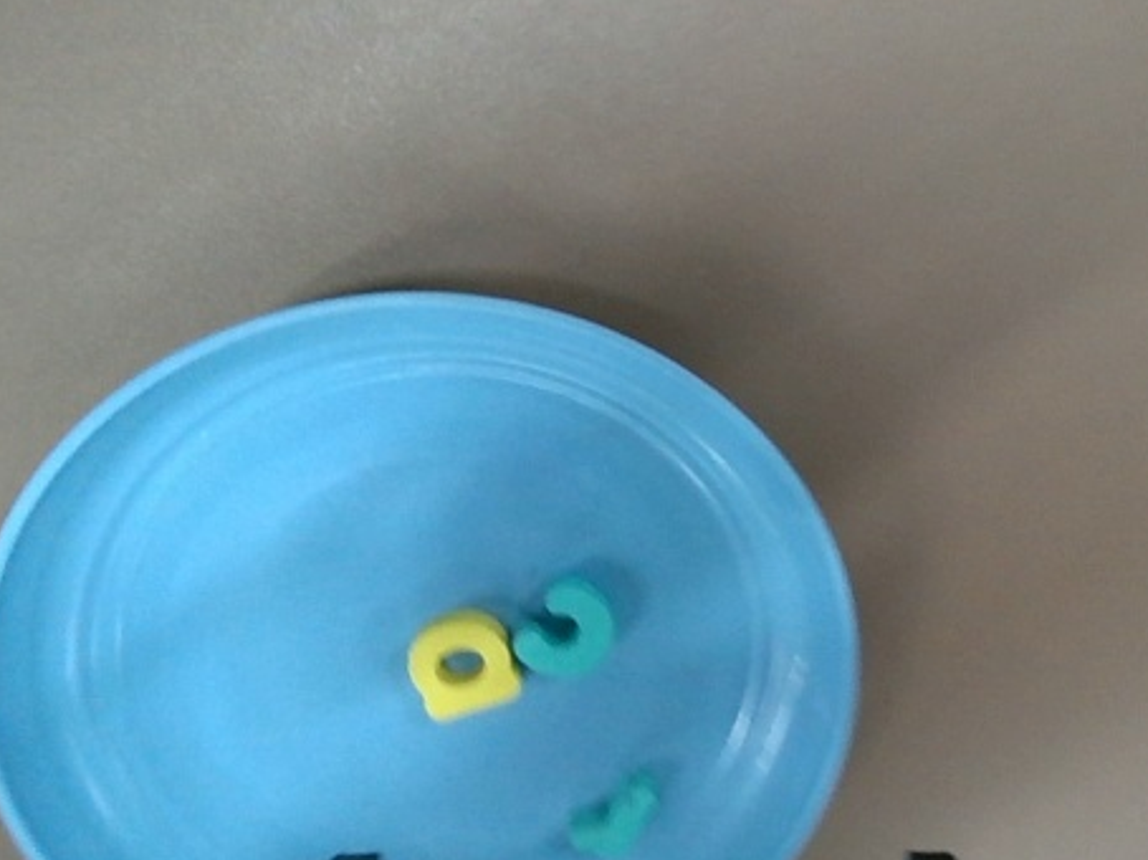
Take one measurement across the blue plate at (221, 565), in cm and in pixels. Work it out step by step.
Real span: about 19.7 cm
Edge pixels: (1, 536), (832, 785)
Span in pixels = sqrt((832 - 1)^2 + (785 - 536)^2) = 868 px
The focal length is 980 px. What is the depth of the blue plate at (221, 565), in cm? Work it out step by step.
Distance from the camera = focal length * real span / span in pixels = 980 * 19.7 / 868 = 22.2 cm
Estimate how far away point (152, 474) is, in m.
0.21
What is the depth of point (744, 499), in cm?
23.5
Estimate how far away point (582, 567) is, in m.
0.24
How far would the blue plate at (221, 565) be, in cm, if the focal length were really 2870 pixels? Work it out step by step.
Distance from the camera = focal length * real span / span in pixels = 2870 * 19.7 / 868 = 65.1 cm
